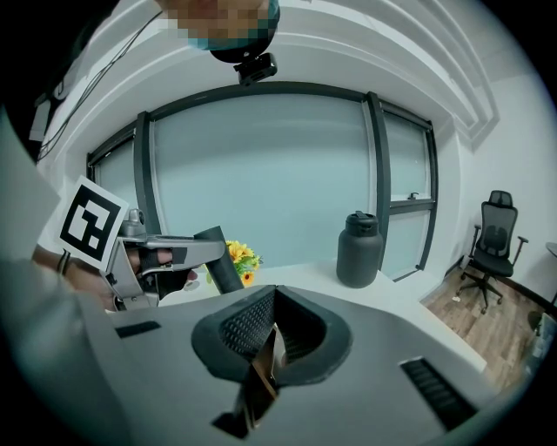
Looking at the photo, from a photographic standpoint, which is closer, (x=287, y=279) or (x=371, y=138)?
(x=287, y=279)

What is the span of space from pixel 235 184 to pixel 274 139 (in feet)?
1.203

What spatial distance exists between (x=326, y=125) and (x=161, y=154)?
114.9 centimetres

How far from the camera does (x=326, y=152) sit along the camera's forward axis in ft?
2.534

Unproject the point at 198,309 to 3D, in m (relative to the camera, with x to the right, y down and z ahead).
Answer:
(-0.046, 0.053, 0.062)

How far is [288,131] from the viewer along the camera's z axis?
0.730 meters

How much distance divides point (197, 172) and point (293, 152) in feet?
2.030

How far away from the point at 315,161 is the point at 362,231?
2.037 ft

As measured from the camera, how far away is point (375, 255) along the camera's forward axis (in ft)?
1.005

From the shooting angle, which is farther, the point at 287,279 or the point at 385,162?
the point at 385,162

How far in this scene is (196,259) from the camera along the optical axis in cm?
14.0

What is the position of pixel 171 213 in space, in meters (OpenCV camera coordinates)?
(-0.740, -0.046, 0.784)

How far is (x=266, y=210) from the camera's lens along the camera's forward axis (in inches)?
32.54

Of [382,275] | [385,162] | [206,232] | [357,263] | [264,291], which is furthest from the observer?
[385,162]

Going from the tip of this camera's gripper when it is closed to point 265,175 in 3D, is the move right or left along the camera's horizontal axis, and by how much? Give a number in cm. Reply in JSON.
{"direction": "left", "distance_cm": 6.2}

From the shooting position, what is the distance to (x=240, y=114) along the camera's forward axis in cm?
68.4

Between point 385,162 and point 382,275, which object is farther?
point 385,162

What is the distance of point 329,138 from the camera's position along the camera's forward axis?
0.753 meters

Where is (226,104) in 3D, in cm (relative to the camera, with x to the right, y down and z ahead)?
(-32.0, -75.4, 65.8)

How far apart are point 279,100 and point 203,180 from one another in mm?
719

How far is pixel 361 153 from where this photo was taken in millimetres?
787

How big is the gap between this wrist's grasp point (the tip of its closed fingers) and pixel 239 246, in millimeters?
296

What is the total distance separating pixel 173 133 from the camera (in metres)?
0.665

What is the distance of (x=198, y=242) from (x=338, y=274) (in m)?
0.413

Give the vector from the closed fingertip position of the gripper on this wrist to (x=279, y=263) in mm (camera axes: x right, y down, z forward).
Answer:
(33, 254, 806)

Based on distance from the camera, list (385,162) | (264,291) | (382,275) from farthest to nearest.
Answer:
(385,162), (382,275), (264,291)

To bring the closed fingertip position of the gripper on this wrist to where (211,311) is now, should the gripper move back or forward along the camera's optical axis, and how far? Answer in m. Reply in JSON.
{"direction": "back", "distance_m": 0.044}
